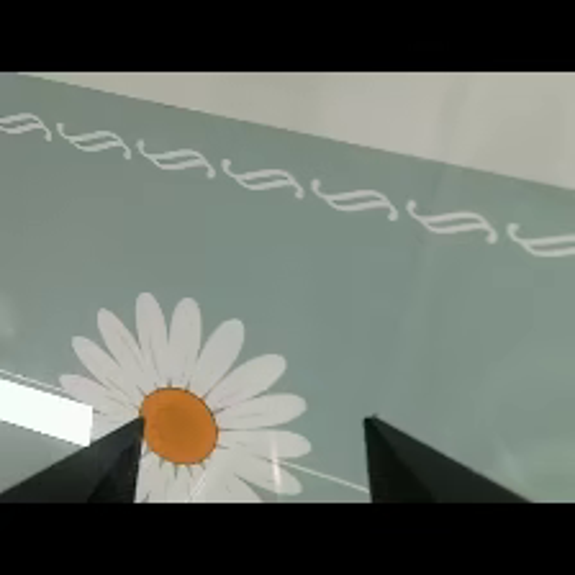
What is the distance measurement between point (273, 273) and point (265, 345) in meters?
0.031

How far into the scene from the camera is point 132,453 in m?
0.179

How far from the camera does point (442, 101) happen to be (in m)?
0.204

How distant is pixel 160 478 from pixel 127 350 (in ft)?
0.215

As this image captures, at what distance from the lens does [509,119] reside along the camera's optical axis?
7.89 inches

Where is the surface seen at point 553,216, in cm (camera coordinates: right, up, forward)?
(10.5, 3.6, 20.5)

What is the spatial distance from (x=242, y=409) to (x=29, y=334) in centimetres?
11.0

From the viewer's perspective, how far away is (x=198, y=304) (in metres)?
0.251

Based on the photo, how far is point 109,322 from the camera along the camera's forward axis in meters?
0.267

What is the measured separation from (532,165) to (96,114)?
0.168 metres

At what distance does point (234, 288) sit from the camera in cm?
24.4

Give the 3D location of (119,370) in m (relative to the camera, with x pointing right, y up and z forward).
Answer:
(-0.060, -0.024, 0.273)

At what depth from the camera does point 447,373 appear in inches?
8.99

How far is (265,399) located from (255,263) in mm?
60

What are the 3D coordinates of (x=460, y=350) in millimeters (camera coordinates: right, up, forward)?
(81, -12, 225)

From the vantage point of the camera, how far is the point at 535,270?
212 mm

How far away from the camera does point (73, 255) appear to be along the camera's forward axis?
0.262 meters

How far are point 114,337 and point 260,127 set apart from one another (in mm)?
114
